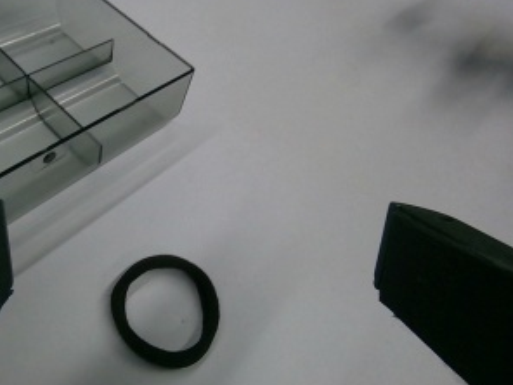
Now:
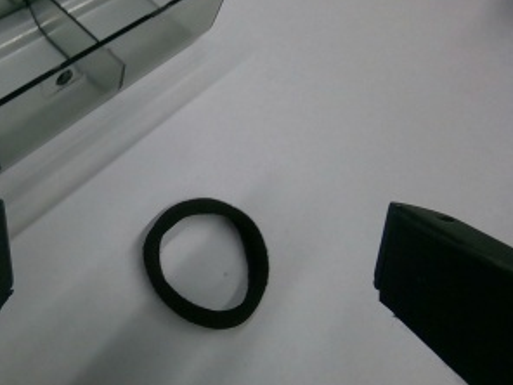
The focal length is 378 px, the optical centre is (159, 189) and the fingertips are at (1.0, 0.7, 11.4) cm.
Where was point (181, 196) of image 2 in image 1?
[146, 252]
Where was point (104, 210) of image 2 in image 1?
[80, 264]
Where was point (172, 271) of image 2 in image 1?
[136, 318]
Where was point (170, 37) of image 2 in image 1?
[147, 120]
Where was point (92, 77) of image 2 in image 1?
[79, 153]
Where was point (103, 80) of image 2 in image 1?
[87, 156]
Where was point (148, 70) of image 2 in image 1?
[124, 148]
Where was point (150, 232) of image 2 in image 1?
[117, 283]
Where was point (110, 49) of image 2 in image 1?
[90, 133]
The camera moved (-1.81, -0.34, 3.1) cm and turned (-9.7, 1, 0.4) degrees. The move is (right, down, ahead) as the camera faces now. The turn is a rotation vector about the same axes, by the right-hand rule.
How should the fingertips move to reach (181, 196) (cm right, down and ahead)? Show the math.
Same point in image 1: (146, 252)
Lens distortion: small
Without the rotation = (146, 252) rotated by (9.7, -1, -0.4) degrees = (140, 188)
Shift in x = 140 - 181 = -41 px
Pixels from centre = 140 - 159 = -19 px
Depth = (focal length · move right - pixels from centre · move ahead) / shift = (378 · (-1.81) - (-19) · 3.1) / (-41) = (-684.18 - (-58.9)) / (-41) = -625.28 / (-41) = 15.3 cm
Right of the camera = (x - centre x) · depth / focal length = (181 - 159) · 15.3 / 378 = 0.9 cm
Down from the camera = (y - centre y) · depth / focal length = (196 - 189) · 15.3 / 378 = 0.3 cm
From the fingertips = (right, down, depth) - fingertips = (0.9, 0.3, 15.3) - (1.0, 0.7, 11.4) = (-0.1, -0.4, 3.9) cm
Would the fingertips close on that exact spot? no
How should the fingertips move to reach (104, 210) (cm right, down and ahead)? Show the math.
Same point in image 1: (80, 264)
Lens distortion: small
Without the rotation = (80, 264) rotated by (9.7, -1, -0.4) degrees = (75, 200)
Shift in x = 75 - 104 = -29 px
Pixels from centre = 75 - 159 = -84 px
Depth = (focal length · move right - pixels from centre · move ahead) / shift = (378 · (-1.81) - (-84) · 3.1) / (-29) = (-684.18 - (-260.4)) / (-29) = -423.78 / (-29) = 14.6 cm
Right of the camera = (x - centre x) · depth / focal length = (104 - 159) · 14.6 / 378 = -2.1 cm
Down from the camera = (y - centre y) · depth / focal length = (210 - 189) · 14.6 / 378 = 0.8 cm
From the fingertips = (right, down, depth) - fingertips = (-2.1, 0.8, 14.6) - (1.0, 0.7, 11.4) = (-3.1, 0.1, 3.2) cm
Would the fingertips close on that exact spot? no
